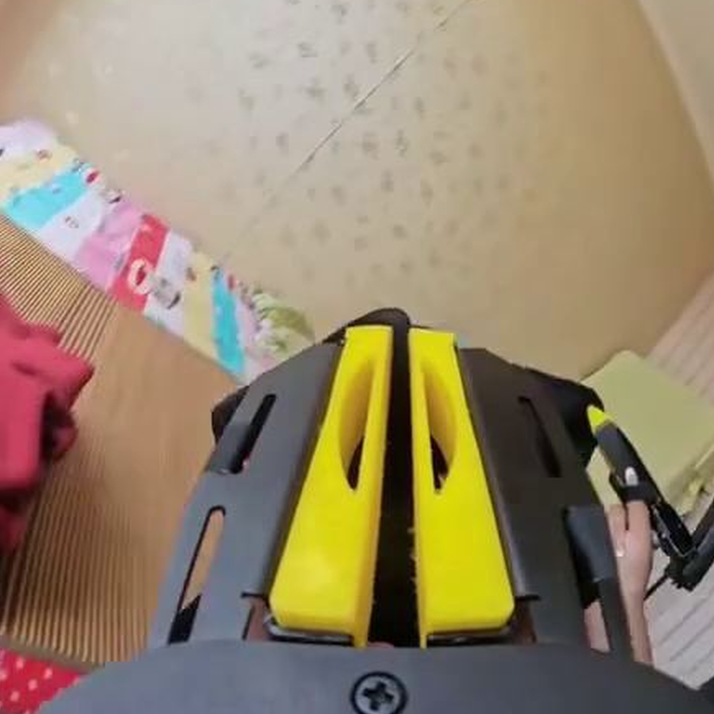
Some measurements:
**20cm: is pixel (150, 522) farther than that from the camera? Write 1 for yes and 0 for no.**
1

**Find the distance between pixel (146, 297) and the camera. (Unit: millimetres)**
1073mm

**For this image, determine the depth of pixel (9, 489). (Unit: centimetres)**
33.3cm

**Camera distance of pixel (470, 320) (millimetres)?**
2067mm

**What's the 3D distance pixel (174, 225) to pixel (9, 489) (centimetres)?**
142.9cm

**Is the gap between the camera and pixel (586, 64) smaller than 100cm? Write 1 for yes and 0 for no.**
0

